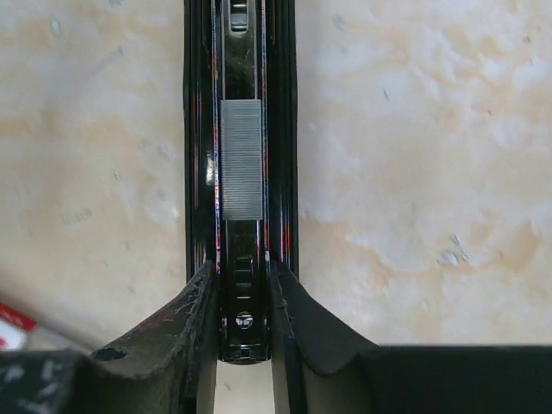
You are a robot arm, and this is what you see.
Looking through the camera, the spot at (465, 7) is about 6.1 inches away.
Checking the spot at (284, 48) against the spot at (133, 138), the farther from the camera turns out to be the spot at (133, 138).
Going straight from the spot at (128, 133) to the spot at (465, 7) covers 5.1 inches.
